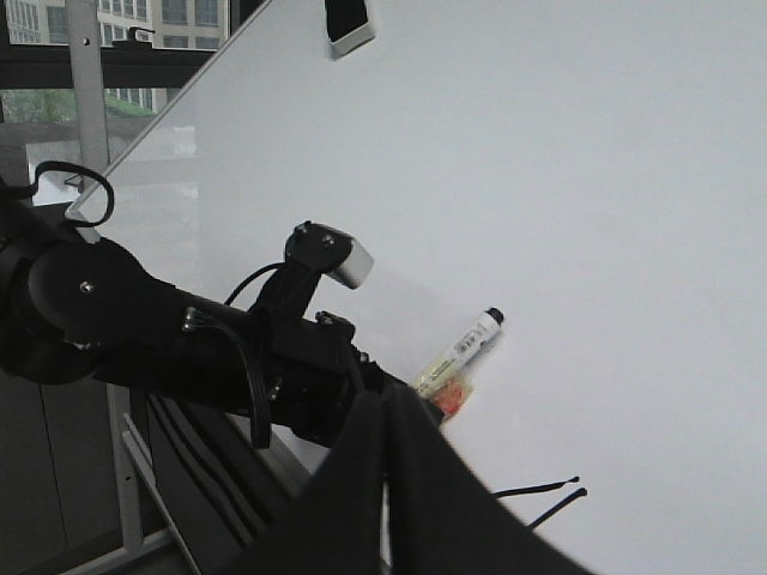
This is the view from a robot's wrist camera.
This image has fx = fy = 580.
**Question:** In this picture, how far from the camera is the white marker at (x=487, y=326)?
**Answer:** 16.1in.

